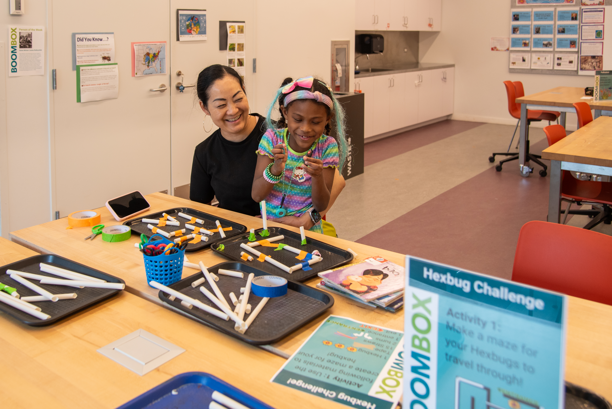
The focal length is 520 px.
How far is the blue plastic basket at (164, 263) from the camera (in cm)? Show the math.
Opposite edges: (164, 237), (164, 285)
Real size across the view: about 12.6 cm
Size in the image = 285 - 237 = 48 px
Distance from the camera = focal length * real size / size in the image = 520 * 12.6 / 48 = 136.5 cm
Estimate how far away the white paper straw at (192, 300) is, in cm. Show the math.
Opposite edges: (149, 282), (229, 318)
Real size across the view: about 21.2 cm
Size in the image = sqrt((229 - 149)^2 + (318 - 282)^2) = 88 px
Distance from the camera = focal length * real size / size in the image = 520 * 21.2 / 88 = 125.3 cm
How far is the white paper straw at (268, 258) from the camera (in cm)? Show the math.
Opposite edges: (240, 246), (292, 273)
Real size across the view: about 17.1 cm
Size in the image = sqrt((292 - 240)^2 + (273 - 246)^2) = 59 px
Distance from the camera = focal length * real size / size in the image = 520 * 17.1 / 59 = 150.7 cm
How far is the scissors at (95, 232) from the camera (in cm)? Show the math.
Opposite edges: (84, 238), (104, 225)
Real size across the view: about 8.3 cm
Size in the image = sqrt((104 - 84)^2 + (238 - 225)^2) = 24 px
Distance from the camera = focal length * real size / size in the image = 520 * 8.3 / 24 = 179.8 cm
